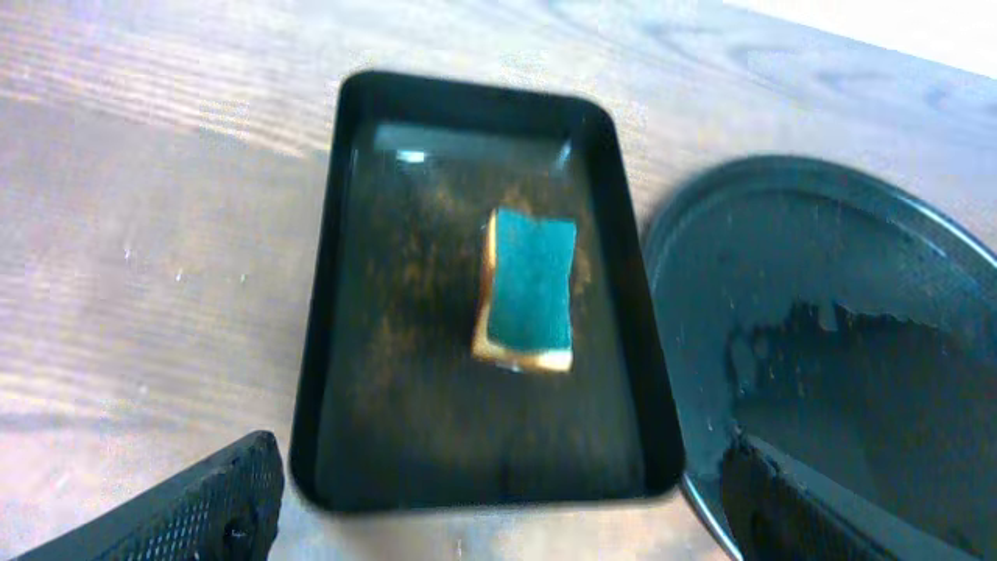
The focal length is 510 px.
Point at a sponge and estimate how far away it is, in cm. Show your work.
Location: (524, 309)
Endpoints: (482, 285), (569, 296)
Size in pixels = √((569 - 482)² + (296 - 285)²) = 88 px
Actual size ≈ 4.9 cm
Distance from the camera = focal length × actual size / size in pixels = 510 × 4.9 / 88 = 28.4 cm
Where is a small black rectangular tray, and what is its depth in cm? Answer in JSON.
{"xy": [430, 429], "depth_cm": 26.2}
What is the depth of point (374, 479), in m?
0.24
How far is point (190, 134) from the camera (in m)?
0.32
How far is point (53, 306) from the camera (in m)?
0.25
